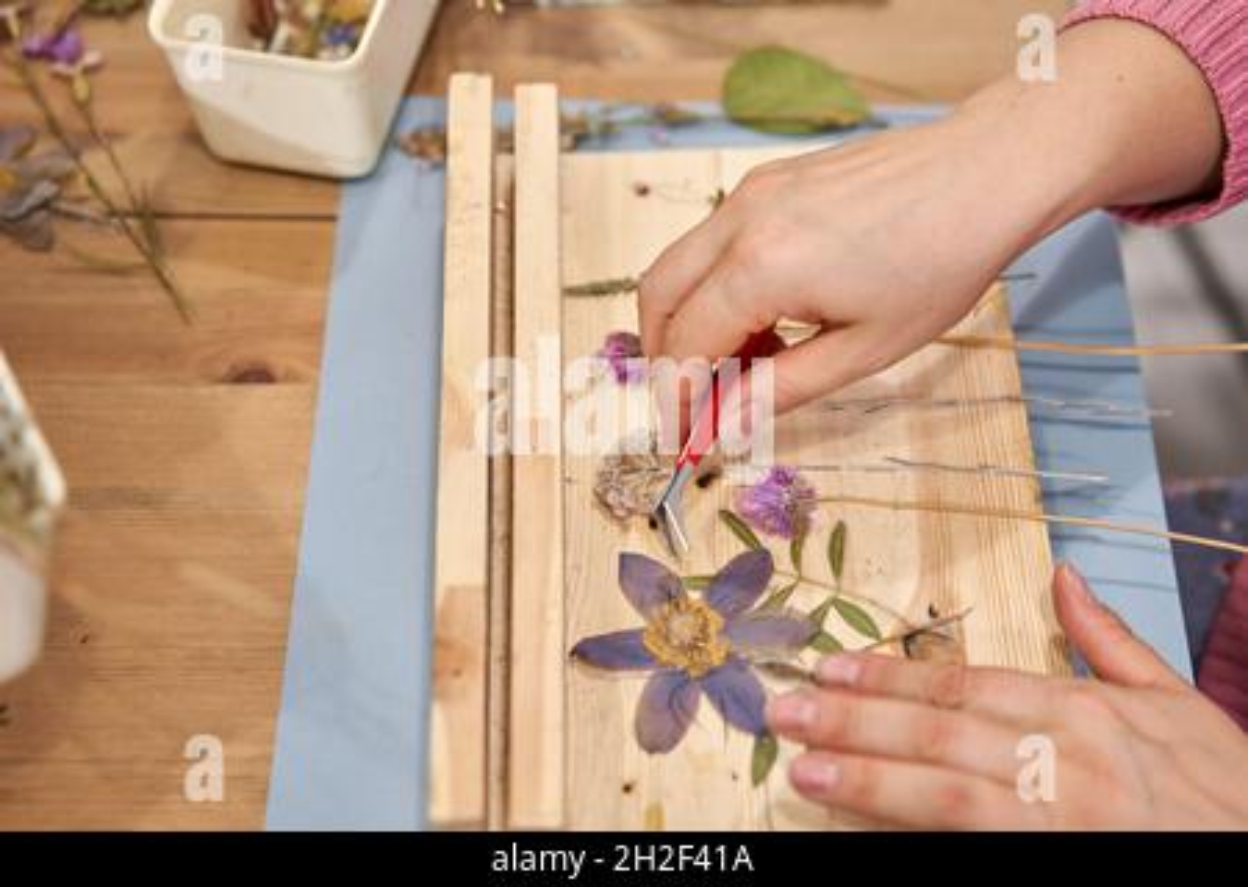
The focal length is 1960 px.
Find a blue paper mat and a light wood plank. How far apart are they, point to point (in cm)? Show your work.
Blue paper mat: pixel (395, 480), depth ≈ 71.4 cm
Light wood plank: pixel (464, 464), depth ≈ 67.3 cm
Offset in the image plane ≈ 2.9 cm
Depth offset = 71.4 − 67.3 = 4.1 cm
Distance = √(offset in the image plane² + depth offset²) = √(2.9² + 4.1²) = 5.0 cm
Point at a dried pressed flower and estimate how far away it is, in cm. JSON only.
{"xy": [697, 647], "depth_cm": 66.3}
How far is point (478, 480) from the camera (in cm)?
66.8
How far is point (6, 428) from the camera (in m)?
0.536
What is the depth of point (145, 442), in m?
0.715
